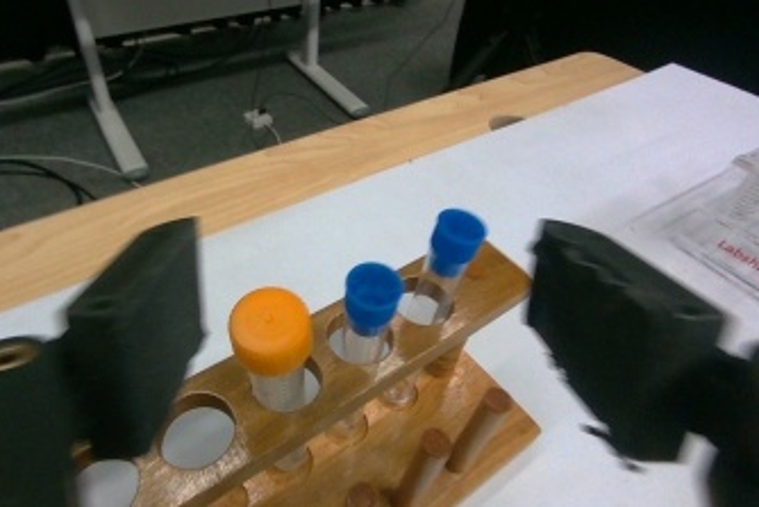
Input: Any idea how wide the orange-capped tube is? Roughly is fine. Reply in plain English.
Output: Just about 0.02 m.
Input: Straight-line distance, the orange-capped tube near (273, 342) to the wooden rack near (473, 292)? Roughly is fine. Reply in plain English.
Output: Looks like 0.10 m.
